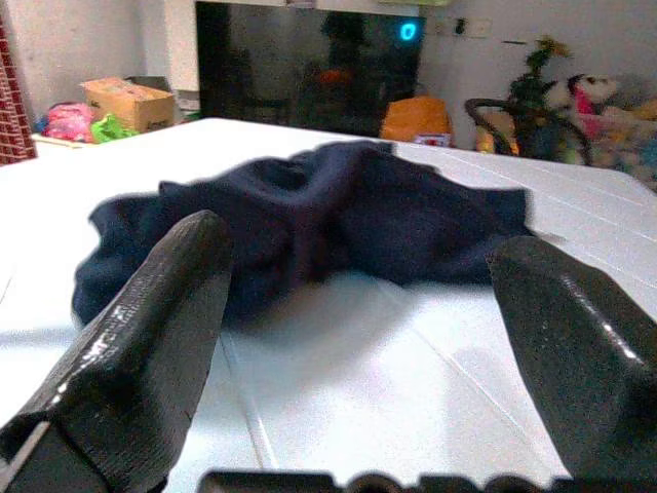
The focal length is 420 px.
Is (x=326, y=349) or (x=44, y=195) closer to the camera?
(x=326, y=349)

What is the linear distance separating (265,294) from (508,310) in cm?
12.3

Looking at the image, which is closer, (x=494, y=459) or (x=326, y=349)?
(x=494, y=459)

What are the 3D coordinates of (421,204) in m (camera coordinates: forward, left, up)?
(0.293, -0.066, 0.027)

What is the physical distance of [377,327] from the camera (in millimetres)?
232

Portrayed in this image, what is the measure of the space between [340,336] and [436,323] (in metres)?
0.060

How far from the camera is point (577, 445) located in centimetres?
7.1

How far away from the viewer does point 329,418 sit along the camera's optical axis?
6.73 inches

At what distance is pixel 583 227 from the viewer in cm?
42.6

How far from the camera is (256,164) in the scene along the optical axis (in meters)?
0.295

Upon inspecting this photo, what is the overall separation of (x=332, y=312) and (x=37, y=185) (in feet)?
1.057

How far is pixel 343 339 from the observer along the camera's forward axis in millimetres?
219

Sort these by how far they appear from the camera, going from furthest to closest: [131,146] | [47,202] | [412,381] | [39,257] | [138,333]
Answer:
[131,146]
[47,202]
[39,257]
[412,381]
[138,333]

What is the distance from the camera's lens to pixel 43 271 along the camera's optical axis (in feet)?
0.826

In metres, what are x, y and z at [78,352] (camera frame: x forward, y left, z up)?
(0.059, 0.035, -0.015)

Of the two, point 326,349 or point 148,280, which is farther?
point 326,349

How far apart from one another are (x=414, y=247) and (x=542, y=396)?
0.195 meters

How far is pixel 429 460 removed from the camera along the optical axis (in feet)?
0.517

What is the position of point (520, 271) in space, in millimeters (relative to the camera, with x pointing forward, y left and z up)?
(87, -40, -6)

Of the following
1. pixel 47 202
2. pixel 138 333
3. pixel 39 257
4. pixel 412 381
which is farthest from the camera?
pixel 47 202

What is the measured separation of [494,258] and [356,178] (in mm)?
175

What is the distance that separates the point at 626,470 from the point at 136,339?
74mm

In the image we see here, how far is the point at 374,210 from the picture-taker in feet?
0.902
